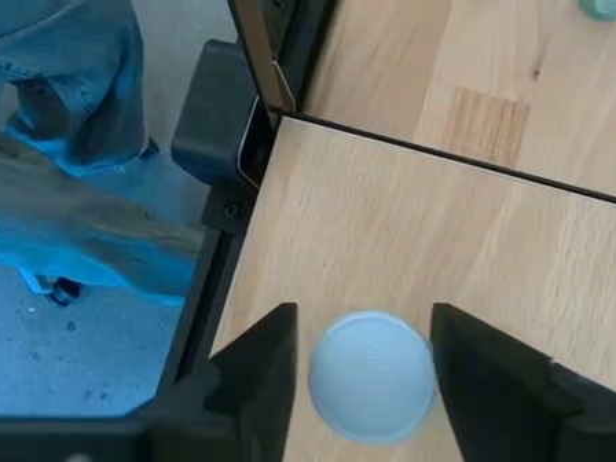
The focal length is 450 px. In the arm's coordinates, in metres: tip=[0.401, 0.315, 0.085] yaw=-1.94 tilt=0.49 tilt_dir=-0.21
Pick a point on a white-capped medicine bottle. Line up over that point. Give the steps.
White-capped medicine bottle: pixel (367, 374)
Where the gripper would land: (366, 324)
Error right in the image ~ 0.000 m
Error up in the image ~ -0.009 m
Image right, in the arm's axes = (cos(yaw), sin(yaw)) = (cos(-1.94), sin(-1.94)) = (-0.361, -0.933)
Image up, in the arm's axes = (-sin(yaw), cos(yaw)) = (0.933, -0.361)
Move = error right * image right + error up * image up = 0.000 * (-0.361, -0.933) + (-0.009) * (0.933, -0.361) = (-0.008, 0.003) m
Goal = tip + move = (0.401, 0.315) + (-0.008, 0.003) = (0.393, 0.318) m
Distance to move = sqrt((-0.008)**2 + 0.003**2) = 0.009 m
Lined up already (within 0.02 m)? 0.009 < 0.02, so yes
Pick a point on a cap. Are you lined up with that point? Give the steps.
Cap: pixel (424, 371)
Where the gripper would land: (366, 324)
Error right in the image ~ 0.012 m
Error up in the image ~ -0.008 m
Image right, in the arm's axes = (cos(yaw), sin(yaw)) = (cos(-1.94), sin(-1.94)) = (-0.361, -0.933)
Image up, in the arm's axes = (-sin(yaw), cos(yaw)) = (0.933, -0.361)
Move = error right * image right + error up * image up = 0.012 * (-0.361, -0.933) + (-0.008) * (0.933, -0.361) = (-0.012, -0.008) m
Goal = tip + move = (0.401, 0.315) + (-0.012, -0.008) = (0.389, 0.307) m
Distance to move = sqrt((-0.012)**2 + (-0.008)**2) = 0.014 m
Lined up (within 0.02 m)? 0.014 < 0.02, so yes
